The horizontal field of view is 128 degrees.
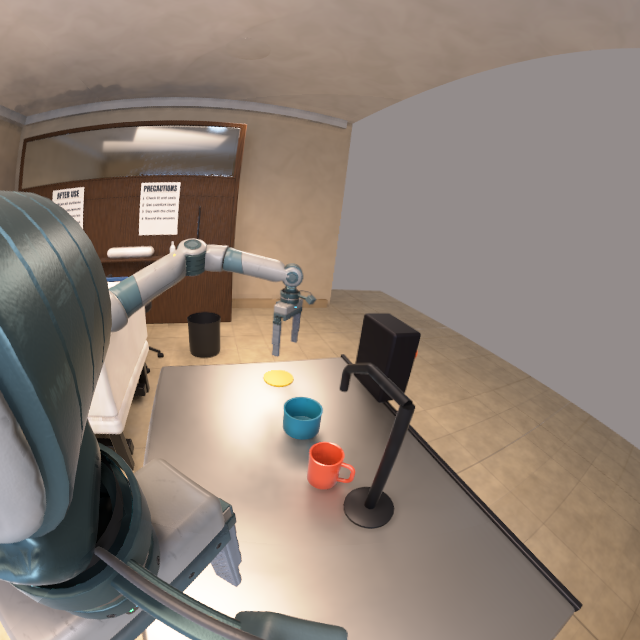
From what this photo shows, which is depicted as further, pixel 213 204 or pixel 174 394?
pixel 213 204

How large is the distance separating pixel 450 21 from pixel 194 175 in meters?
2.981

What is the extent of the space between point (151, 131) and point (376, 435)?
368.0 centimetres

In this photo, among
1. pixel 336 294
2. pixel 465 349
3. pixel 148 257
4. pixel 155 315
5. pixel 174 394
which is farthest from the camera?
pixel 336 294

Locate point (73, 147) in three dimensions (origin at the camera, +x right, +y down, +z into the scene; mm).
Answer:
(-2940, -2057, 2074)

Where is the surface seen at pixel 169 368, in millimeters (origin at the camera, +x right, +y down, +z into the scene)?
(-585, 189, 1002)

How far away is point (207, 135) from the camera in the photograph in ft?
8.856

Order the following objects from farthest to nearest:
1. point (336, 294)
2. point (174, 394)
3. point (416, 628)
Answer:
1. point (336, 294)
2. point (174, 394)
3. point (416, 628)

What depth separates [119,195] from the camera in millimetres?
2570

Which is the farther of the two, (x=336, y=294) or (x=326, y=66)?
(x=336, y=294)

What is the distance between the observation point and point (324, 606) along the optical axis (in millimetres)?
327

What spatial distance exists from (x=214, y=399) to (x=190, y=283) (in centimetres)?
280.6

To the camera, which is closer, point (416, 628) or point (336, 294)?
point (416, 628)

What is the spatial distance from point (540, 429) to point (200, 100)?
557.2 centimetres

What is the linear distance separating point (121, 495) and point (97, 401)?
1.434 m

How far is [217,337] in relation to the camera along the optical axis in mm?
2741

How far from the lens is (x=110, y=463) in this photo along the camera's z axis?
0.263 ft

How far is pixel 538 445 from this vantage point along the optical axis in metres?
1.811

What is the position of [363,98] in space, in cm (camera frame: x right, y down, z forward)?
(54.3, -276.2, 281.6)

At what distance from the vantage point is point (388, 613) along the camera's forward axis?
1.019 ft

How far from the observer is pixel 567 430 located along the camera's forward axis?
196.1 cm

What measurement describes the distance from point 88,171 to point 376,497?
13.025ft

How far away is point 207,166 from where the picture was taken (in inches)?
112.17
